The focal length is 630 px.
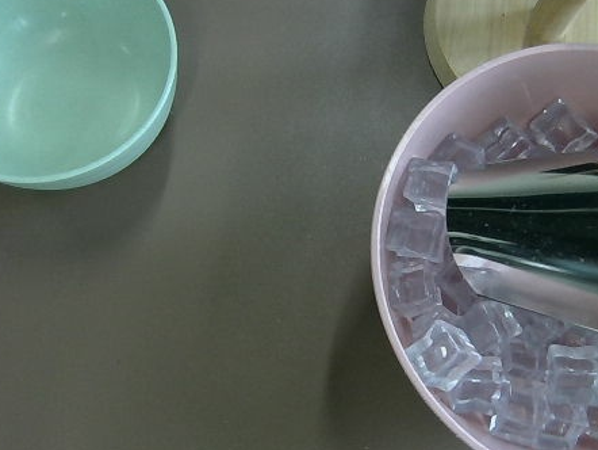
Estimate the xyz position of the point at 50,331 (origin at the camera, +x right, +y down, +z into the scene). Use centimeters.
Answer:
(-13.3, 5.7, 34.4)

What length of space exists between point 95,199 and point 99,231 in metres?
0.019

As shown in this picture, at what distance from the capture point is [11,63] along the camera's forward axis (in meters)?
0.372

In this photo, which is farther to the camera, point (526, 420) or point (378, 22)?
point (378, 22)

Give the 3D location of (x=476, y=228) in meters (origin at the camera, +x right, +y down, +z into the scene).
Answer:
(0.077, 0.001, 0.267)

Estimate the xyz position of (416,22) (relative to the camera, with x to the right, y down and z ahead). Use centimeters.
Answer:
(7.4, -12.7, 39.6)

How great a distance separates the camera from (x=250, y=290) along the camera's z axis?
349mm

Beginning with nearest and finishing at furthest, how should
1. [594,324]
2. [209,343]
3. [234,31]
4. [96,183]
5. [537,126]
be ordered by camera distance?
[594,324]
[537,126]
[209,343]
[96,183]
[234,31]

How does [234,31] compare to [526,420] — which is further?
[234,31]

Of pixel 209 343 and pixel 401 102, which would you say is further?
pixel 401 102

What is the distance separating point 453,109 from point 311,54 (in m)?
0.130

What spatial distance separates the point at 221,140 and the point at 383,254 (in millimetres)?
143

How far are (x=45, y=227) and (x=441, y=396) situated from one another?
23.5 centimetres

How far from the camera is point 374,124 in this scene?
377mm

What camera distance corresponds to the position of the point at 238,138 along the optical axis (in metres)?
0.375

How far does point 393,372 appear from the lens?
334 mm

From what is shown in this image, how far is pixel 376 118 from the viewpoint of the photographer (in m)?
0.378

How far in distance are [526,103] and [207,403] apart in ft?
0.742

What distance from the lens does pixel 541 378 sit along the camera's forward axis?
28.0 centimetres

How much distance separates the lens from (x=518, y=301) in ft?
0.898

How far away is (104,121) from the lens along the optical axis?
373 millimetres

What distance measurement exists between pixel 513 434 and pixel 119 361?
20.5 centimetres

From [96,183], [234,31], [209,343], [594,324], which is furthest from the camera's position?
[234,31]
